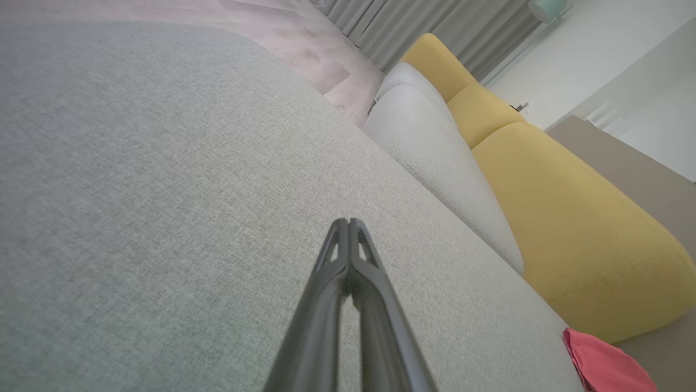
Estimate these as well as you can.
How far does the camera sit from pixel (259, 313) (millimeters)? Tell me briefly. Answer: That's 148 mm.
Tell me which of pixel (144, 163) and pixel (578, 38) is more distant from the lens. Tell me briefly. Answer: Pixel (578, 38).
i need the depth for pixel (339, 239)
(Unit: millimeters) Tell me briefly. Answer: 91 mm, roughly.
